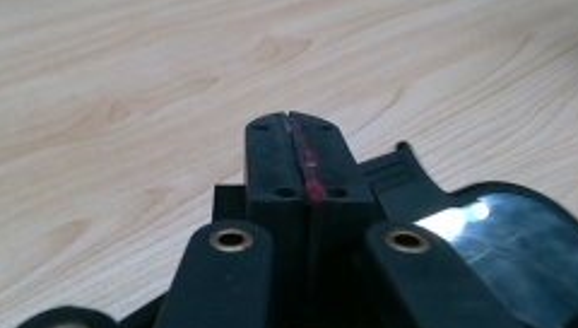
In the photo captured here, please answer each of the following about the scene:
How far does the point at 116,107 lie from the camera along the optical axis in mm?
263

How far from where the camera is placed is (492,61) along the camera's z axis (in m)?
0.322

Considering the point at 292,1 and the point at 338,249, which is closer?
the point at 338,249

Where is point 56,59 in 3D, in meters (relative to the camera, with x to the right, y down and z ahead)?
(-0.133, -0.060, 0.284)

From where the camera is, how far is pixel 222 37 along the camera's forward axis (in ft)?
1.028

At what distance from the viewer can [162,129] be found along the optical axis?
0.256 meters

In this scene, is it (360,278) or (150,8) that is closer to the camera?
(360,278)

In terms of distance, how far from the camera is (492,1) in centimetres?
37.2

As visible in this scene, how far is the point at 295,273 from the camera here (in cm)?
8.2

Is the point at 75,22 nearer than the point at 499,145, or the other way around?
the point at 499,145

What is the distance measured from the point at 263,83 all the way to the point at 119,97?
0.258 feet

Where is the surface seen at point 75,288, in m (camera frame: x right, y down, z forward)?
(-0.082, 0.047, 0.196)

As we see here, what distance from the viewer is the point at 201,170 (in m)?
0.242

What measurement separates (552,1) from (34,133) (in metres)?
0.351

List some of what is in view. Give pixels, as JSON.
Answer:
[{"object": "glossy black lid", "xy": [533, 261]}]

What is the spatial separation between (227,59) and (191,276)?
0.249m

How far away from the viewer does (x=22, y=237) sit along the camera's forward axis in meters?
0.207
